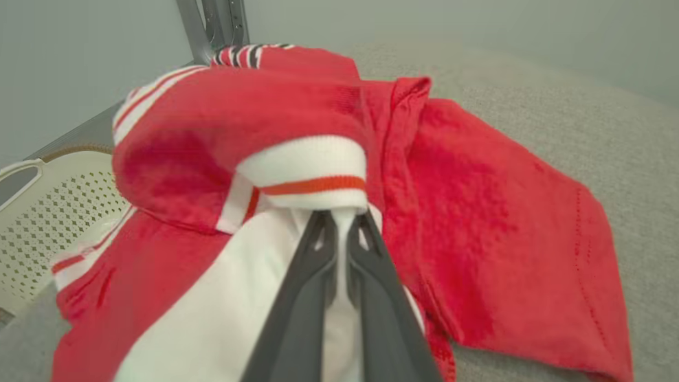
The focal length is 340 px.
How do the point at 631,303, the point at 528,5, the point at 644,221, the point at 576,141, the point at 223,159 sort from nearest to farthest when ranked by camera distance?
the point at 223,159 < the point at 631,303 < the point at 644,221 < the point at 576,141 < the point at 528,5

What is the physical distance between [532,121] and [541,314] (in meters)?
0.143

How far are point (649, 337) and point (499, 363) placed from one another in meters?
0.062

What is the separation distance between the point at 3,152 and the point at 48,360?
1.959 feet

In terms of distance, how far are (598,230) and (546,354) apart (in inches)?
2.48

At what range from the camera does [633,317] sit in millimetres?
133

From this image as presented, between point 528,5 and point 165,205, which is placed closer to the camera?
point 165,205

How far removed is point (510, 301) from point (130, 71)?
74.7cm

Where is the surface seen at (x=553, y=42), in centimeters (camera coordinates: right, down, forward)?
(32.8, -22.9, 51.4)

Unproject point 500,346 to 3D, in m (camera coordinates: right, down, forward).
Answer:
(0.052, 0.051, 0.109)

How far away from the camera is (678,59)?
0.449 m

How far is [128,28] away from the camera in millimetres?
594

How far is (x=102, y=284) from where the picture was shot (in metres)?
0.122

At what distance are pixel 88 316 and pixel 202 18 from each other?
76.8 cm

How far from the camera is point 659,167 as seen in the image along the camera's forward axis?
0.627ft

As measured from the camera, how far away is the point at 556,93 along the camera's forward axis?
241 mm

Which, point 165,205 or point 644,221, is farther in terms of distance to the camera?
point 644,221

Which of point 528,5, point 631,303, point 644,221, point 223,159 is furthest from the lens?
point 528,5

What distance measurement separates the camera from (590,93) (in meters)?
0.245

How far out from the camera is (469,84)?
245 millimetres

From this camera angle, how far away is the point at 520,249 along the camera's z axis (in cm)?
13.0

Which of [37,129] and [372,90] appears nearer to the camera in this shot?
[372,90]

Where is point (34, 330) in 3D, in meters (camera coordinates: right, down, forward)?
(-0.123, 0.057, 0.127)
